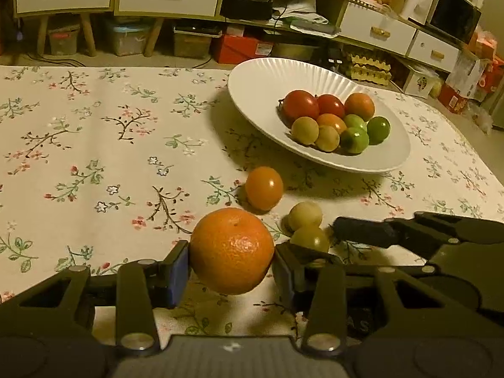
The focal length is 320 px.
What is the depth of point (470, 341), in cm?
4.8
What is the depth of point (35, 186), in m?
0.210
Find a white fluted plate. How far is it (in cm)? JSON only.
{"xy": [261, 82], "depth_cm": 34.8}
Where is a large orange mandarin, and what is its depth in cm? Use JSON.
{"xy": [230, 243], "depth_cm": 13.2}
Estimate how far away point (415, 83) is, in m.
1.481
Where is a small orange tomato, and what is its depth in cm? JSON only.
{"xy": [263, 186], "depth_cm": 23.8}
